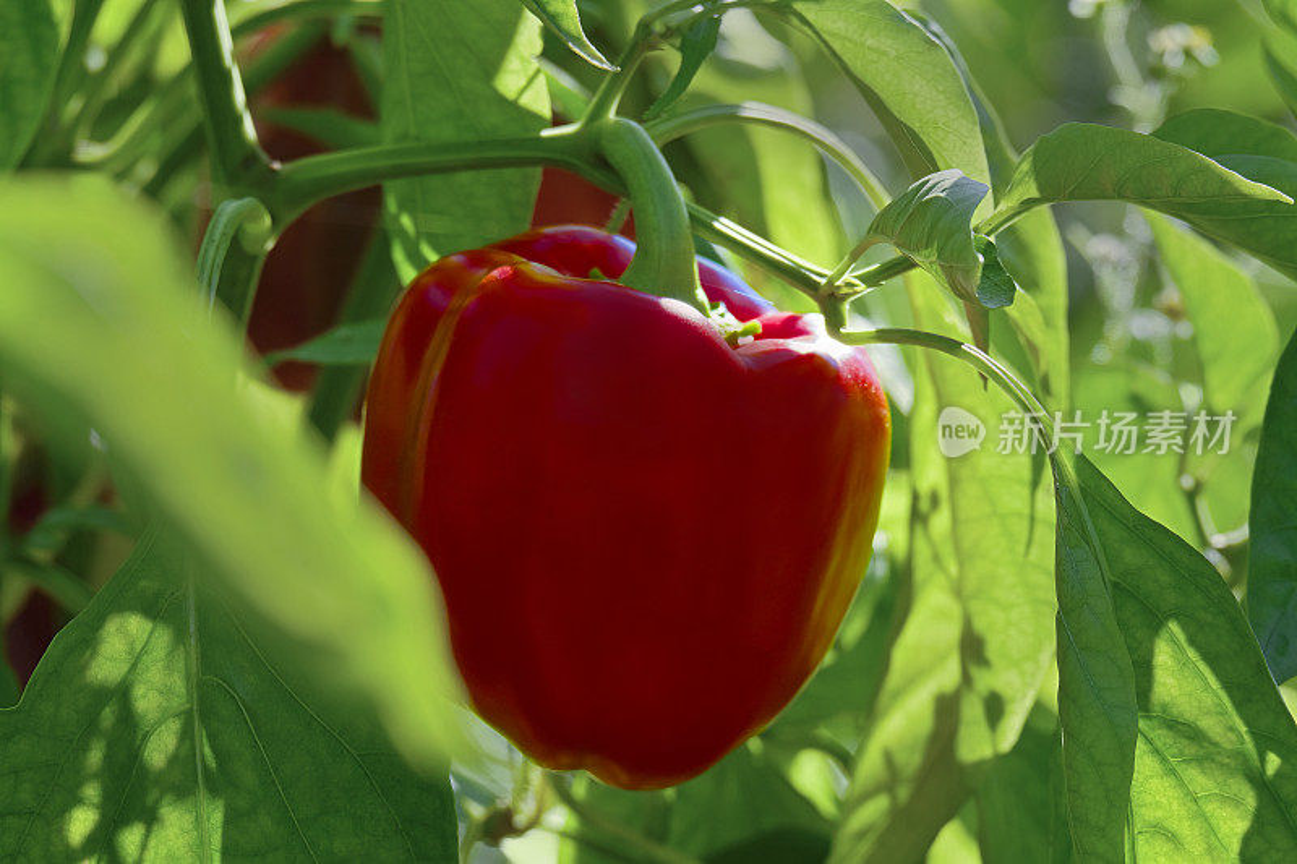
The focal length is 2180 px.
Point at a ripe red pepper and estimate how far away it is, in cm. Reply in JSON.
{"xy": [624, 500], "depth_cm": 33.2}
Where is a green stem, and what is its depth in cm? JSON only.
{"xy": [774, 122], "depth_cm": 40.2}
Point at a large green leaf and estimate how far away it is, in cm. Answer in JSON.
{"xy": [1091, 686], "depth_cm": 32.8}
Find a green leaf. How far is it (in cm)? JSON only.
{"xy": [954, 616], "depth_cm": 41.6}
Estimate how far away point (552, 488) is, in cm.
33.2
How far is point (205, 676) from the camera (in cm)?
34.5
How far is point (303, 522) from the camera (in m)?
0.198
